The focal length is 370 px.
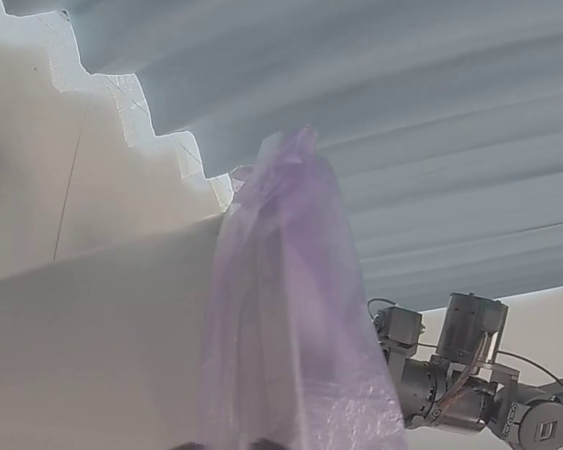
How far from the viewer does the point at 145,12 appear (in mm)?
519

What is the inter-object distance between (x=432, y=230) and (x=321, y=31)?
0.86 meters

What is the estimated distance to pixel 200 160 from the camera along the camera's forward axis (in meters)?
0.97

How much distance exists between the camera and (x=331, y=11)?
0.61 metres

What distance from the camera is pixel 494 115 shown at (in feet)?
2.59

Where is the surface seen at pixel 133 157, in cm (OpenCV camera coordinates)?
(-29.9, -14.4, 71.4)

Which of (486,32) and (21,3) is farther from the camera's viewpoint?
(486,32)

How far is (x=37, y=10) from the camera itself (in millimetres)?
469

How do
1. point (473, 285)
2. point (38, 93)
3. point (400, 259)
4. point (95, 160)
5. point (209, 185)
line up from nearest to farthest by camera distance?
point (38, 93) → point (95, 160) → point (209, 185) → point (400, 259) → point (473, 285)

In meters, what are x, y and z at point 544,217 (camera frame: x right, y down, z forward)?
(0.921, -0.040, 1.171)

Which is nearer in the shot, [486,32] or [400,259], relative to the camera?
[486,32]

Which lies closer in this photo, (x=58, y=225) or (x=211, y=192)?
(x=58, y=225)

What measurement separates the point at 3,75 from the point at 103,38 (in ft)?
0.59

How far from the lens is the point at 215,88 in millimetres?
693

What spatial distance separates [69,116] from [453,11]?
67.6 cm

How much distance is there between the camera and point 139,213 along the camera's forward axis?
0.69 meters

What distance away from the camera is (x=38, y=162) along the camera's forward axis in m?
0.49

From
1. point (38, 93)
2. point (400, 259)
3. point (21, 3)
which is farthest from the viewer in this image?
point (400, 259)

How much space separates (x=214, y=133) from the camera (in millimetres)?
890

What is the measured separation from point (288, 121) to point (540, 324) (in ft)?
6.69

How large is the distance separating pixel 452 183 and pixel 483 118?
256 millimetres

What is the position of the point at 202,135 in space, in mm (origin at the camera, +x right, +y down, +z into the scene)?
(-193, -225, 898)

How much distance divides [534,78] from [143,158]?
0.83 metres
